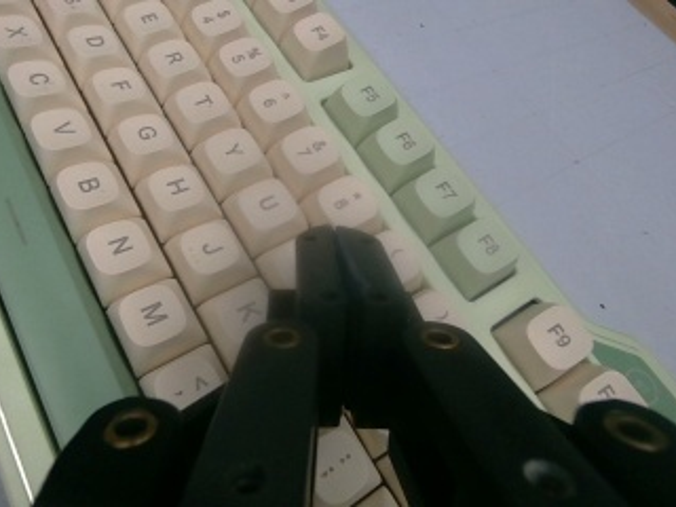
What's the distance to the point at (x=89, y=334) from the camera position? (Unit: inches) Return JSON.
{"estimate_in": 3.7}
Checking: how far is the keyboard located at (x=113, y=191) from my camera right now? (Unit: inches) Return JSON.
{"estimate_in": 4.3}
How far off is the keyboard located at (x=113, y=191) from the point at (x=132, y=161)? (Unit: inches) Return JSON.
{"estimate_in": 0.4}
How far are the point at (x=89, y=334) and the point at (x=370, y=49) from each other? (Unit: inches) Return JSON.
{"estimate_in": 7.0}
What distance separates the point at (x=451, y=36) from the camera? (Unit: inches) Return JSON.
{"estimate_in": 9.3}
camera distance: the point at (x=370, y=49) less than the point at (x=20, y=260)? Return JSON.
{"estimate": false}
